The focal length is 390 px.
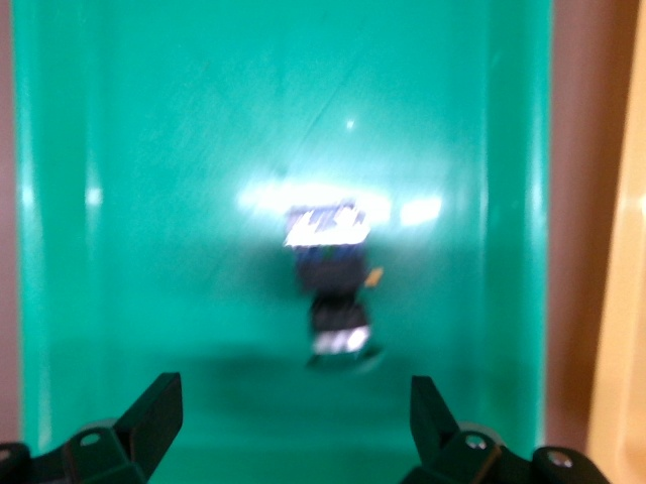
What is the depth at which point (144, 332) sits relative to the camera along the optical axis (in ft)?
0.693

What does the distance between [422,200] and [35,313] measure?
20.0 cm

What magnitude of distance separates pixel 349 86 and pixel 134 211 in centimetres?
13.3

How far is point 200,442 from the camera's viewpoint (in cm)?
20.9

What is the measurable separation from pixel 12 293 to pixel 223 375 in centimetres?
12.7

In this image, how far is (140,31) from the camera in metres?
0.206

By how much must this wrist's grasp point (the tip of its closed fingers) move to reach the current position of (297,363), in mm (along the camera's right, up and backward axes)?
(-4, -4, -44)

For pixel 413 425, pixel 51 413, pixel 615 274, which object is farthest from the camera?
pixel 51 413

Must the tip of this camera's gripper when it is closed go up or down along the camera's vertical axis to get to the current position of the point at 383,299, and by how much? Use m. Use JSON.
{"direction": "up", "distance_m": 0.030}

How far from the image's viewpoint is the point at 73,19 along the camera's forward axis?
20.0cm

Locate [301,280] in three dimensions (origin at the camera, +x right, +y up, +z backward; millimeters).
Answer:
(-11, -17, -178)

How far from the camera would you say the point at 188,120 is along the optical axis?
0.679 ft

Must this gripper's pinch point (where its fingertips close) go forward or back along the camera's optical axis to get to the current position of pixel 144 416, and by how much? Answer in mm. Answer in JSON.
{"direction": "back", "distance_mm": 45}

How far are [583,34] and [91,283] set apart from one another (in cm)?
28.7

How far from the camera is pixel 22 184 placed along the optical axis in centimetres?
18.3

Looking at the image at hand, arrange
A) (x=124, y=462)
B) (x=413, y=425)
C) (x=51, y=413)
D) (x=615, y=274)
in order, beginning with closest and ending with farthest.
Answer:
1. (x=124, y=462)
2. (x=413, y=425)
3. (x=615, y=274)
4. (x=51, y=413)

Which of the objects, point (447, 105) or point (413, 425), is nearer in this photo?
point (413, 425)

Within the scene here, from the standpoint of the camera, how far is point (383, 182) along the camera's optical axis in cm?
20.4

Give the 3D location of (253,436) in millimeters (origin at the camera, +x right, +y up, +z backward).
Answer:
(-39, -103, -208)

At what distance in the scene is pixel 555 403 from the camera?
0.199 m

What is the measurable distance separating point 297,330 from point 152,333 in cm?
7.9

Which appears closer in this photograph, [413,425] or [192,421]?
[413,425]

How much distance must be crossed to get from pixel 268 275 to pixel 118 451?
11.5cm

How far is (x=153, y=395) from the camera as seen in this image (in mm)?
130

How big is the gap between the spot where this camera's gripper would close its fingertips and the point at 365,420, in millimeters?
63

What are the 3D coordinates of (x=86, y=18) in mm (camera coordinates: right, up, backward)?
(-127, 120, -205)
